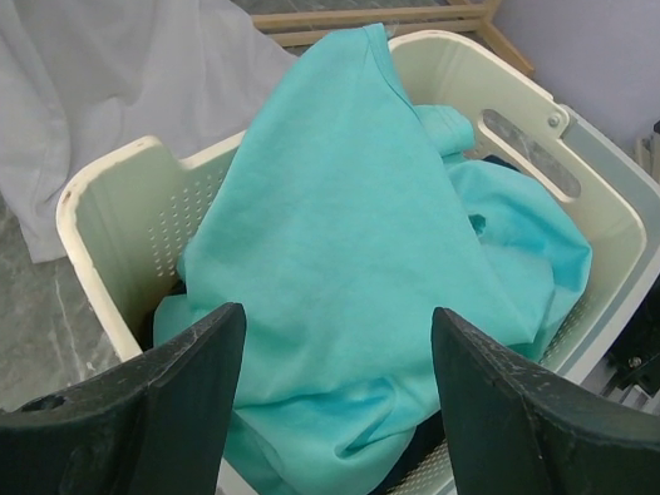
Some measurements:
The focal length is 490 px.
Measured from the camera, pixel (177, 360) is 9.7 cm away.
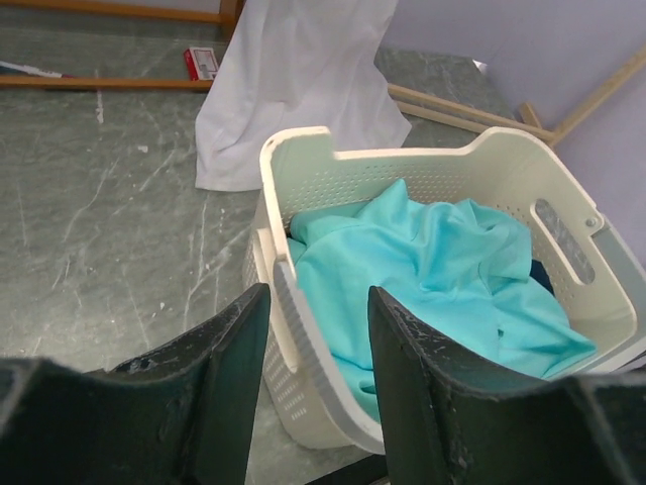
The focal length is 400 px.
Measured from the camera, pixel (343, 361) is 35.4 cm away.
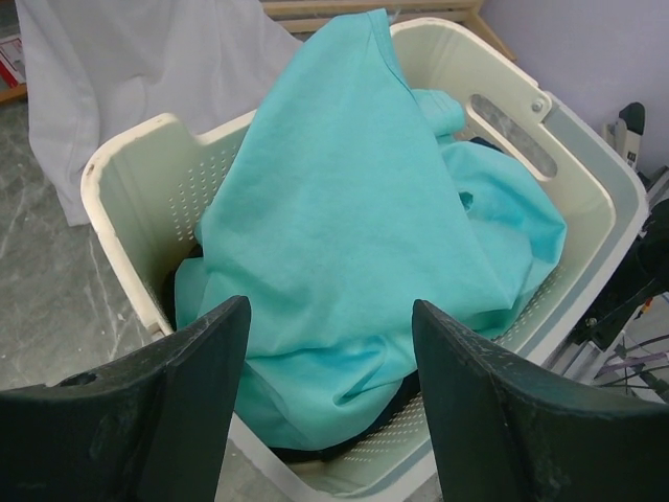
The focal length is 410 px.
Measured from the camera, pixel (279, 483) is 18.3 cm away.
